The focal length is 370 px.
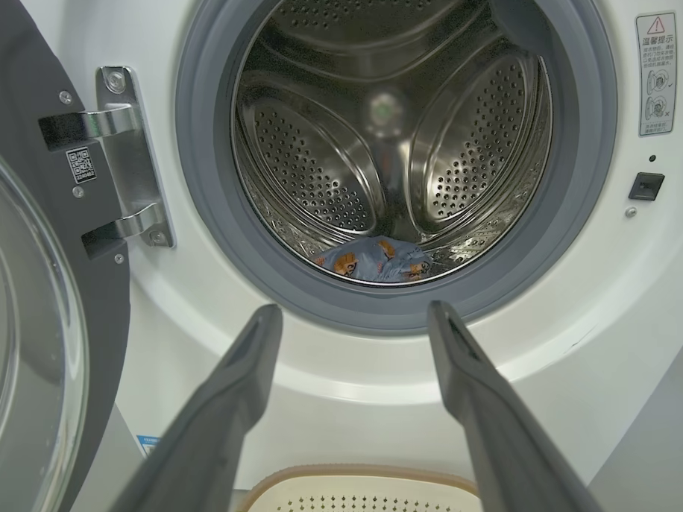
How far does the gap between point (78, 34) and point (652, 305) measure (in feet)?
1.628

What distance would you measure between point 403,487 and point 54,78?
467 mm

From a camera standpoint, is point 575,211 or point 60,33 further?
point 575,211

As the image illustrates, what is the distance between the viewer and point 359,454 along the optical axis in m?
0.435

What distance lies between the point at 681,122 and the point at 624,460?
550 mm

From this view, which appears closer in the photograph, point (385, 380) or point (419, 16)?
point (385, 380)

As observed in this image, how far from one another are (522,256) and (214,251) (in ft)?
0.894

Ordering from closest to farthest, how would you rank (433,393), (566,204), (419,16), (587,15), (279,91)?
(587,15) < (566,204) < (433,393) < (419,16) < (279,91)

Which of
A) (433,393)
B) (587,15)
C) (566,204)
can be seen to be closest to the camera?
(587,15)

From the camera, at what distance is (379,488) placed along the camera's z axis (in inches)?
16.03

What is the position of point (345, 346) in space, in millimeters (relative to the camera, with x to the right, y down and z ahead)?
(4, 92, 377)

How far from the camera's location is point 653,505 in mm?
487

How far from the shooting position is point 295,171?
70.2 cm

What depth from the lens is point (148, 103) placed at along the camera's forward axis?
0.269 meters

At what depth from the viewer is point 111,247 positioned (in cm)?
27.2

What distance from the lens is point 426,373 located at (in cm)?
38.4

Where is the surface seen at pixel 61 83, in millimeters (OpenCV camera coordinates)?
(-168, -104, 221)

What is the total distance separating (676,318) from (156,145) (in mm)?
472

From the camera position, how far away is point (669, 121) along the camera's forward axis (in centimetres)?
25.0

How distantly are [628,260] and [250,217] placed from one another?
33.8cm

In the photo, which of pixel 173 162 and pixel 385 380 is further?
pixel 385 380

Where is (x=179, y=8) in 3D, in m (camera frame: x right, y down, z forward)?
(-0.106, -0.161, 0.237)

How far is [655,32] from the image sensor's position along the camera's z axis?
0.223m
